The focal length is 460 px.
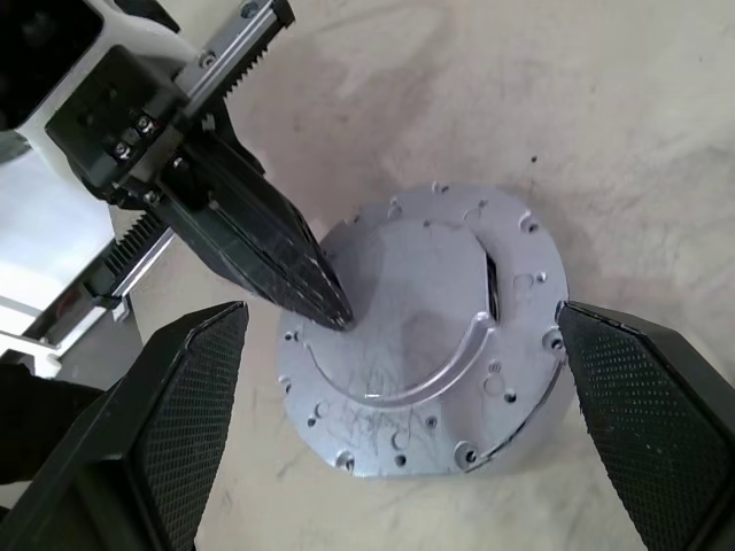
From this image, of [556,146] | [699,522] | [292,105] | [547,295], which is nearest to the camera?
[699,522]

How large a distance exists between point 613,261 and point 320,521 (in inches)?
5.00

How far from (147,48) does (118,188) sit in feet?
0.16

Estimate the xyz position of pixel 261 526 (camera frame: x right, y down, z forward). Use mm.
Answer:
(-37, 91, 163)

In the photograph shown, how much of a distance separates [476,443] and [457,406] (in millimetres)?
10

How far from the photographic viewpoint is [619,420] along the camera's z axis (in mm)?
78

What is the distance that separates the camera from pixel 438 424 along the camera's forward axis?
0.12 metres

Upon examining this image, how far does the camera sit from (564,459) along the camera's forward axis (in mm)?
121

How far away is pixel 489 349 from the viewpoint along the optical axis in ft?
0.40

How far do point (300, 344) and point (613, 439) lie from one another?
0.09 meters

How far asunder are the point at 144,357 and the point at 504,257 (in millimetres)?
98

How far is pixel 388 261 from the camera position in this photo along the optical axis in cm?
14.3

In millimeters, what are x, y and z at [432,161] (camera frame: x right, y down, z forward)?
(30, -49, 192)

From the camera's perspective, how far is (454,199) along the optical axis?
146 millimetres

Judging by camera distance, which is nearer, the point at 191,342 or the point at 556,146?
the point at 191,342

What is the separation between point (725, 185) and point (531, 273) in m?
0.07

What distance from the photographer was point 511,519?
0.12 metres

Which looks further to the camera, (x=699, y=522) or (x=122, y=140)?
(x=122, y=140)

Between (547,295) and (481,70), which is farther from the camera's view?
(481,70)

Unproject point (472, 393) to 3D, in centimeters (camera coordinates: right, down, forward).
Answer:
(2.9, 3.1, 11.9)

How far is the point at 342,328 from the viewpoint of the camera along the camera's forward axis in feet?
0.44

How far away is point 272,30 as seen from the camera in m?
0.14

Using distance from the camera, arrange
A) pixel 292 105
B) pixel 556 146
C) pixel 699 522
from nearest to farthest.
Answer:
pixel 699 522
pixel 556 146
pixel 292 105
